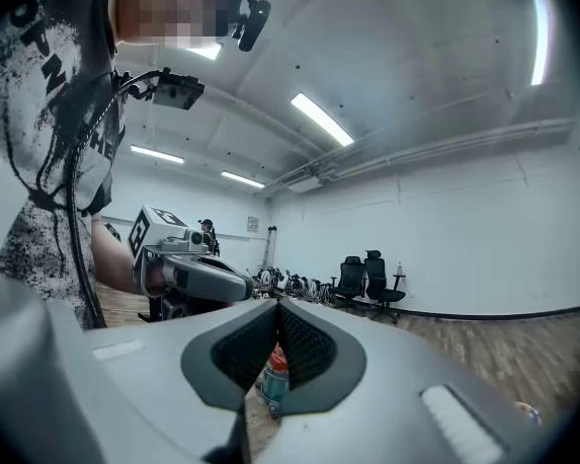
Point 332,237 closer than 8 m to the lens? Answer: Yes
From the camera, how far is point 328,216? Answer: 3.97 m
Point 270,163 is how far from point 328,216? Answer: 2.16 m
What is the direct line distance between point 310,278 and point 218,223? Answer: 3.34 m
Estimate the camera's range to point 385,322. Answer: 2.10 m
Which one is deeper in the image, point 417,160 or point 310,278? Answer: Point 310,278
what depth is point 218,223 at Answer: 4.70 m
